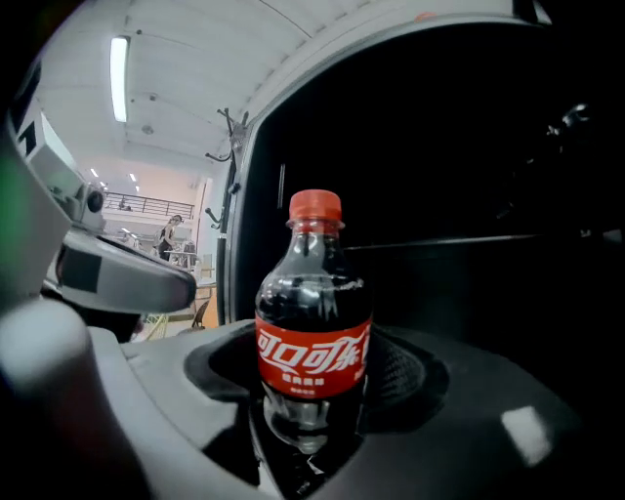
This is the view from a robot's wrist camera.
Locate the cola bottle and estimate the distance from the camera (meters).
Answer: [312, 327], 0.05 metres
